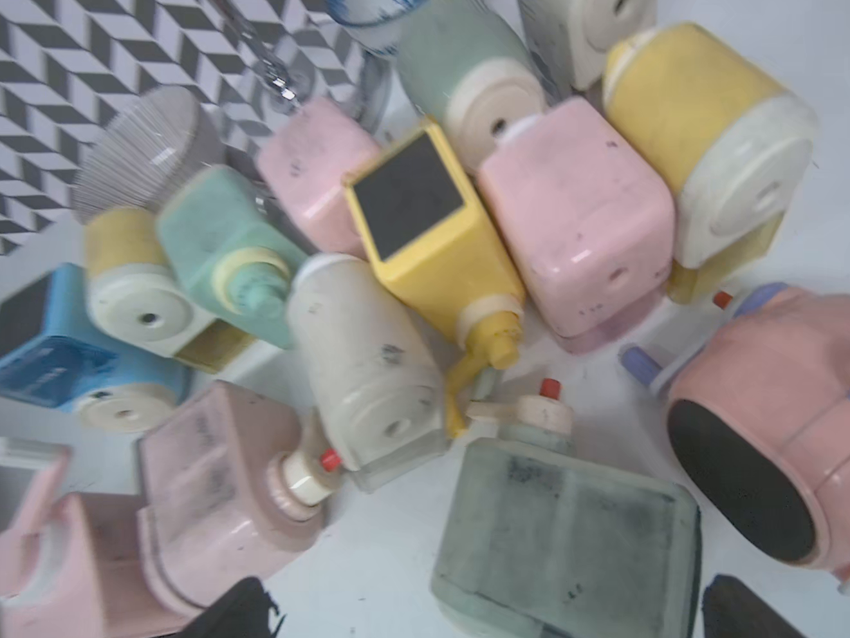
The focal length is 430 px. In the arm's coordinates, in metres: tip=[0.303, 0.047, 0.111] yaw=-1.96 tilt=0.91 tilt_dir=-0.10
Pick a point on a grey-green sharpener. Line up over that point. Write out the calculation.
Grey-green sharpener: pixel (563, 555)
Where the gripper would land: (513, 576)
Offset right in the picture ≈ 0.017 m
Offset up in the picture ≈ 0.007 m
Picture right, in the arm's axes = (cos(yaw), sin(yaw)) = (cos(-1.96), sin(-1.96)) = (-0.379, -0.925)
Picture up, in the arm's axes = (-sin(yaw), cos(yaw)) = (0.925, -0.379)
Move = offset right * picture right + offset up * picture up = 0.017 * (-0.379, -0.925) + 0.007 * (0.925, -0.379) = (0.000, -0.018) m
Target = tip + move = (0.303, 0.047) + (0.000, -0.018) = (0.303, 0.029) m
Distance to move = sqrt(0.000^2 + (-0.018)^2) = 0.018 m
Lined up already (within 0.02 m)? 0.018 < 0.02, so yes
